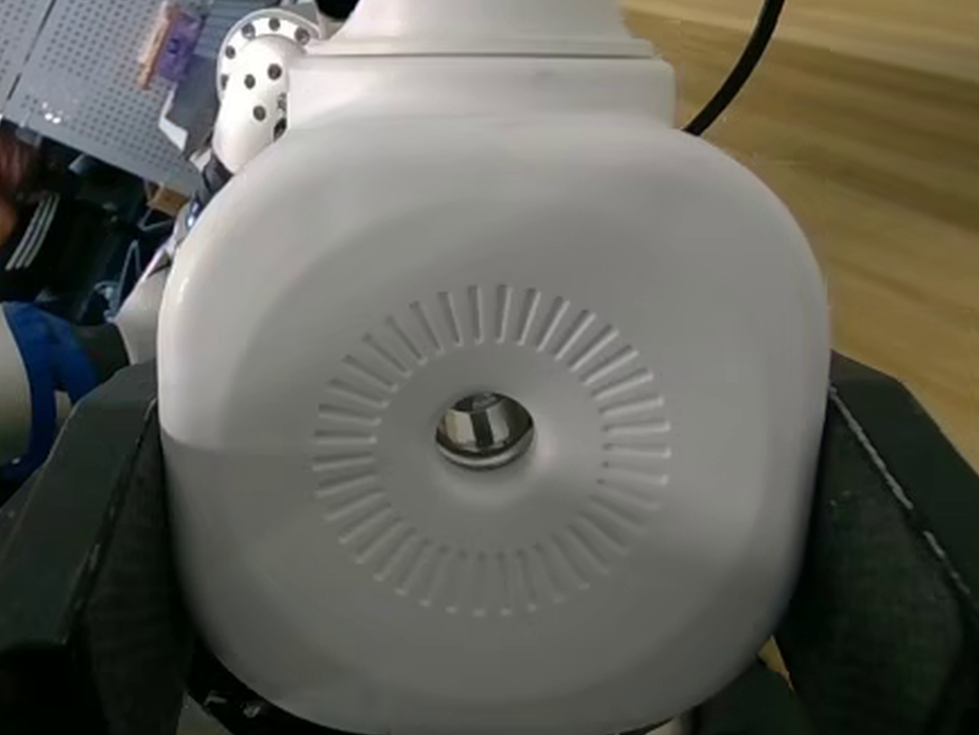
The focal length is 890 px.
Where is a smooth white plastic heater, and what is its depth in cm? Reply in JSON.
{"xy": [494, 335], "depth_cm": 7.1}
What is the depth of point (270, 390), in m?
0.071
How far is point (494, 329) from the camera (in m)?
0.071
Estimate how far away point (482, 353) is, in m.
0.072
